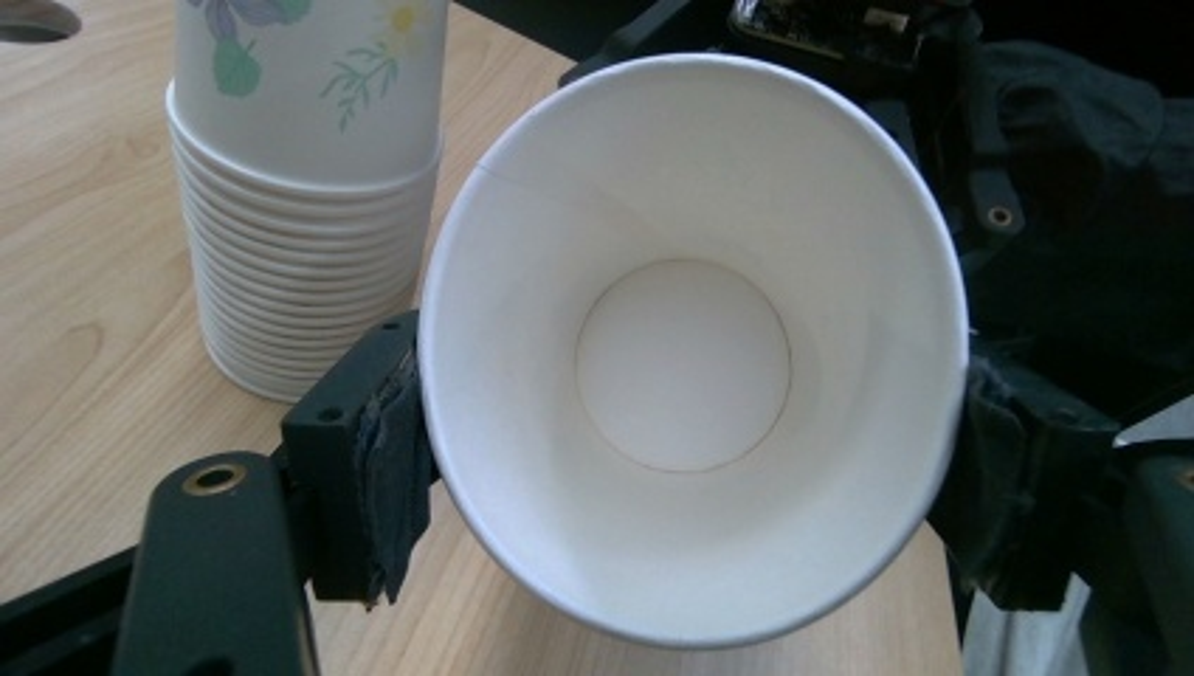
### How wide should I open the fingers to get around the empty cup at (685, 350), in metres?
About 0.073 metres.

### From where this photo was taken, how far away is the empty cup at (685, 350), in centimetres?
Maybe 13.0 centimetres.

